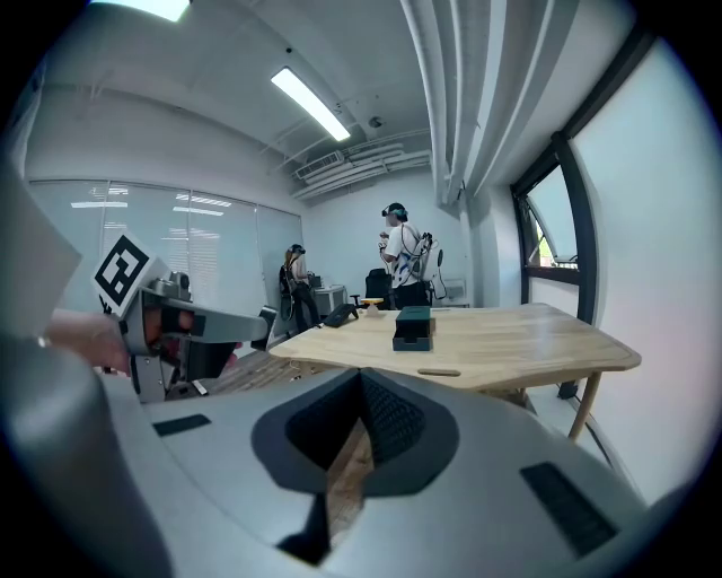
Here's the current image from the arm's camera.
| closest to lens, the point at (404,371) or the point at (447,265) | The point at (404,371). |
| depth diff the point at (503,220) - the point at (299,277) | -4 ft. |
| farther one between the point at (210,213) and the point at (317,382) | The point at (210,213). |
